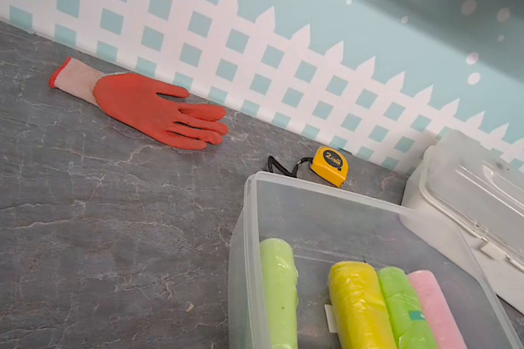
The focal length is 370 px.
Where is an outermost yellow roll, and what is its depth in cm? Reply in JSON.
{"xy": [365, 333], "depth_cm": 36.3}
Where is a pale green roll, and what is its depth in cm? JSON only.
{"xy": [276, 254], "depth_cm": 37.3}
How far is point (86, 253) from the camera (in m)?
0.346
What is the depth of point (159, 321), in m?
0.333
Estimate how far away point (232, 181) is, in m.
0.498
